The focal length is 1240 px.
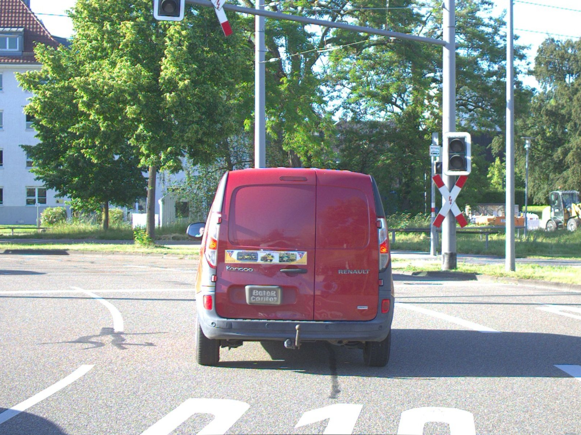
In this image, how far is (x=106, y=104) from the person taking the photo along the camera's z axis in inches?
1547

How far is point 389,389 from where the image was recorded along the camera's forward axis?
9.98 metres

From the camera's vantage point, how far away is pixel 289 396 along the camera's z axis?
31.7 feet

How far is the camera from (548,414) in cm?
889

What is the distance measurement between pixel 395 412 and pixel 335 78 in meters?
48.0

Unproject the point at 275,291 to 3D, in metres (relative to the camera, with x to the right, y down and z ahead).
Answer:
(-0.12, 0.61, 10.25)

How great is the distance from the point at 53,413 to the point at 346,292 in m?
2.79

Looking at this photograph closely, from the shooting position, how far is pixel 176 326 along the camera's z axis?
1486cm

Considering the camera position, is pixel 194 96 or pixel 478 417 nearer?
pixel 478 417

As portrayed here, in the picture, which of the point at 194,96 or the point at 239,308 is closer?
the point at 239,308

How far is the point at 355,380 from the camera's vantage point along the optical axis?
10.4 m

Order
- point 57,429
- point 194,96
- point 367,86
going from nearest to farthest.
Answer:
point 57,429 → point 194,96 → point 367,86

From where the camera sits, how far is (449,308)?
18.0 metres

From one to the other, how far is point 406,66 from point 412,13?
36.5ft

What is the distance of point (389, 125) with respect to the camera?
55.8 m

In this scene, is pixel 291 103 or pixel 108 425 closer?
pixel 108 425

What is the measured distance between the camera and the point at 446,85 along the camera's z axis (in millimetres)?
54189

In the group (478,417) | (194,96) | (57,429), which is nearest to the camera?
(57,429)

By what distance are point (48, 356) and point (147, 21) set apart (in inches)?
1147

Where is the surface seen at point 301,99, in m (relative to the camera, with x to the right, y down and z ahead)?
(0.40, -4.17, 44.33)

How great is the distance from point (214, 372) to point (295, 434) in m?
2.66

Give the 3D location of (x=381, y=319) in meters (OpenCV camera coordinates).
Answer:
(0.76, 0.84, 10.33)

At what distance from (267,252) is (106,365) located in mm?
1970
